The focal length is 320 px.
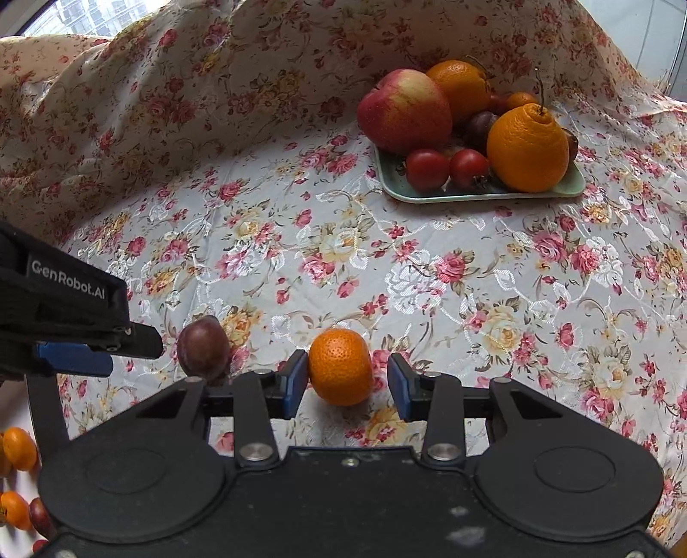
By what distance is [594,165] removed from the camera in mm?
230

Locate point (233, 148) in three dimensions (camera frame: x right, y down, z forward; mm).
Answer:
(-121, -135, 289)

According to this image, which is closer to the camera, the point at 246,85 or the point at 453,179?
the point at 453,179

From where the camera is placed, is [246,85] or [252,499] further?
[246,85]

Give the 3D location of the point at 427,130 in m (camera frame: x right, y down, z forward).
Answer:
(0.053, -0.108, 0.208)

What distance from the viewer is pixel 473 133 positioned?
0.237m

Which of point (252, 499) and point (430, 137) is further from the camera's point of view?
point (430, 137)

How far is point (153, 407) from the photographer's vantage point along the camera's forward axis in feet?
0.219

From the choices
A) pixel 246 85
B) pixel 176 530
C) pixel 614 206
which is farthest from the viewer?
pixel 246 85

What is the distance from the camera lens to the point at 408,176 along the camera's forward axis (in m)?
0.220

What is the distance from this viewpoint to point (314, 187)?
0.246m

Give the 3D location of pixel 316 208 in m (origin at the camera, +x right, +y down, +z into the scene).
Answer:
(-0.028, -0.055, 0.237)

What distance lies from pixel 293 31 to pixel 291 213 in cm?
17.2

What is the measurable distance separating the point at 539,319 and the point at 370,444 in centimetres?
12.3

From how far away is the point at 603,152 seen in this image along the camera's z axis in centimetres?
24.2

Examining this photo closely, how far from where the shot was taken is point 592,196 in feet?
0.700

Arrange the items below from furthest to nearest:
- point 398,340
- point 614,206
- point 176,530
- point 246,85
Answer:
point 246,85
point 614,206
point 398,340
point 176,530

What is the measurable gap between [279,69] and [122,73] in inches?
6.99

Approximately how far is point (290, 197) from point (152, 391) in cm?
17.8

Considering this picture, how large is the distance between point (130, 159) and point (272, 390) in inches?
13.22

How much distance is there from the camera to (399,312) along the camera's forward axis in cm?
18.6

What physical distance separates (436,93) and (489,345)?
17.5 cm

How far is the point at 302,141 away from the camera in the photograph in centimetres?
28.4
